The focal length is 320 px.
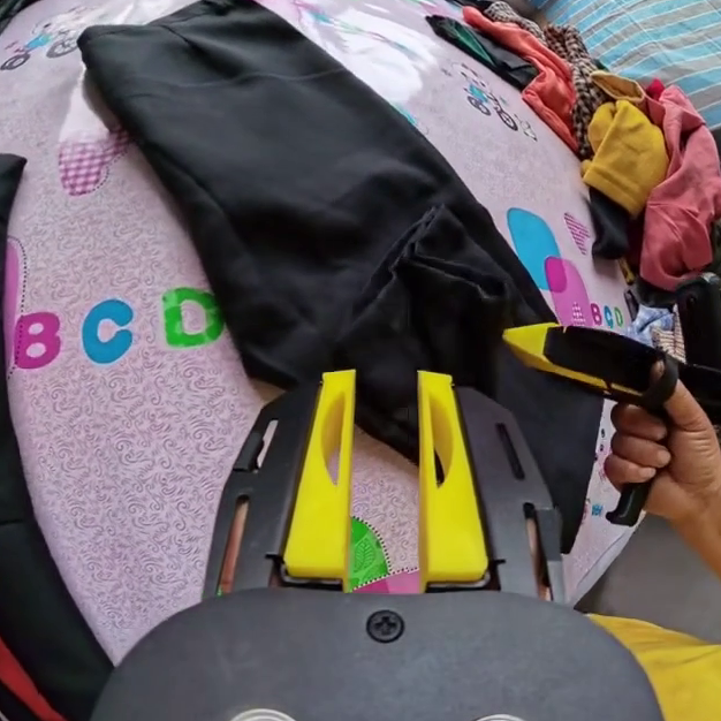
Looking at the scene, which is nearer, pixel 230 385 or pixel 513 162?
pixel 230 385

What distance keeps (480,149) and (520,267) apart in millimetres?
231

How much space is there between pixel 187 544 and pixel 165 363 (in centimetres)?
12.3

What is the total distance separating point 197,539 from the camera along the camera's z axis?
18.3cm

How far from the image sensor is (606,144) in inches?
20.49

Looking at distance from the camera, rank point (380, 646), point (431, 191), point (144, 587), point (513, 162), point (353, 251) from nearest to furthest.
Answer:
point (380, 646), point (144, 587), point (353, 251), point (431, 191), point (513, 162)

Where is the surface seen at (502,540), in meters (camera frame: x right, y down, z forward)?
(0.032, 0.041, 0.062)

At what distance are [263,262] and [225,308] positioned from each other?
0.139 ft

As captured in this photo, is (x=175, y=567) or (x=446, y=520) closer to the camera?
(x=446, y=520)

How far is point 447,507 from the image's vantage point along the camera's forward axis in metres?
0.071

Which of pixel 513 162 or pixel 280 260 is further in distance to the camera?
pixel 513 162

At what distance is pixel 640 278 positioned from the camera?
61.2 cm

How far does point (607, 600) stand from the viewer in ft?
5.241

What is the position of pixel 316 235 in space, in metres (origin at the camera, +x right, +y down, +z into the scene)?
(-0.035, -0.099, 0.245)

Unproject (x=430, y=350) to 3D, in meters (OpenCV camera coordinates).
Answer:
(0.059, -0.009, 0.271)

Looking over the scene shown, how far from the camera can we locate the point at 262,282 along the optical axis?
21.9 cm

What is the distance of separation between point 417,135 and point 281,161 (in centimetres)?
19.8

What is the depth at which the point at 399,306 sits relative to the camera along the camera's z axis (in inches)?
10.11

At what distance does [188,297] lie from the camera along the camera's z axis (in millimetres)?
213

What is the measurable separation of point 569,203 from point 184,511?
0.798 meters

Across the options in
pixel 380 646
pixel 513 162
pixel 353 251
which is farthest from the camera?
pixel 513 162

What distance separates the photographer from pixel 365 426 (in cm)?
25.2

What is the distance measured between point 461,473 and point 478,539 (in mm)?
19
